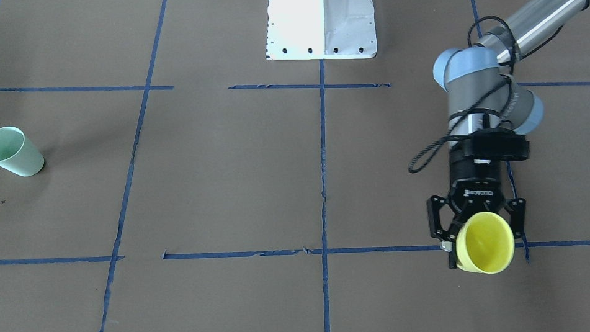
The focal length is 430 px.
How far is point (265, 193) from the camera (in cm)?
88.1
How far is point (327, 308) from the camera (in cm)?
78.8
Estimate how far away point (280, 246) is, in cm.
83.6
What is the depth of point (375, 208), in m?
0.879
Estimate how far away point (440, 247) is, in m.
0.850
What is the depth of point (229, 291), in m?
0.794
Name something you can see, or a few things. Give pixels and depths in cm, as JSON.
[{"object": "green plastic cup", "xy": [9, 148], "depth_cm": 84.3}]
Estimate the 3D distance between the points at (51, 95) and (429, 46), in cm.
88.4
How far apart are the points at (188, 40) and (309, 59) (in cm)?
29.5
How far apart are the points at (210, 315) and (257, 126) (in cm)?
40.9
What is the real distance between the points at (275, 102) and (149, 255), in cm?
42.1
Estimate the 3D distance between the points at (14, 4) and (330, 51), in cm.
80.0
